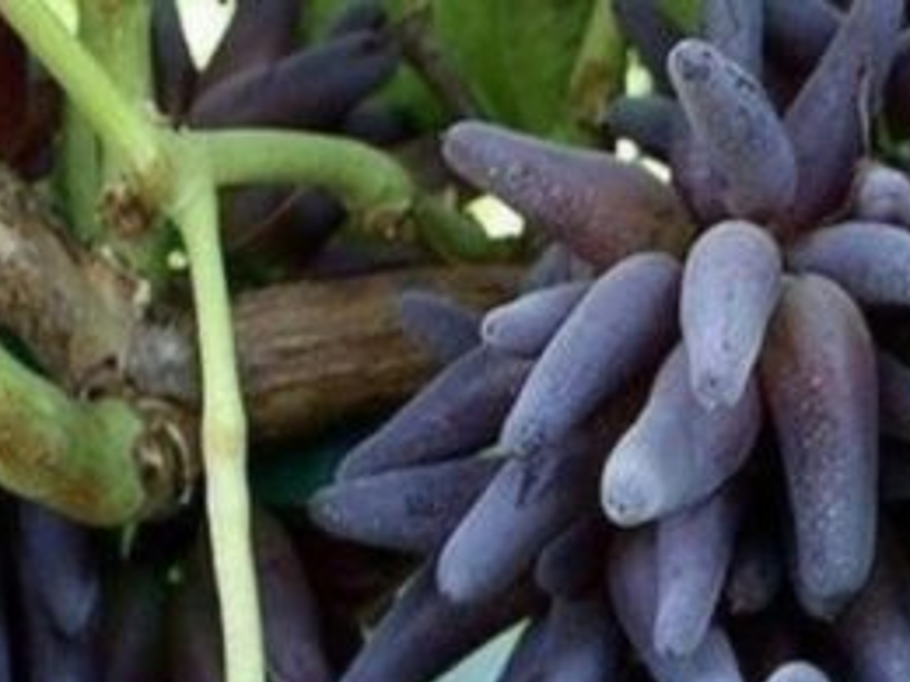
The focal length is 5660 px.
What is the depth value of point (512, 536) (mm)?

671 mm

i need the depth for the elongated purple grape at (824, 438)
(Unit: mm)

667 mm

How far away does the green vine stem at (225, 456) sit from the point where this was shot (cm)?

67.9 cm

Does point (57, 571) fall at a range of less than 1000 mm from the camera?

yep

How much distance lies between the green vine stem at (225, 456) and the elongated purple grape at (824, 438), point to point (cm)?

7.3 cm

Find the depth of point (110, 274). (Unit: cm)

71.6 cm

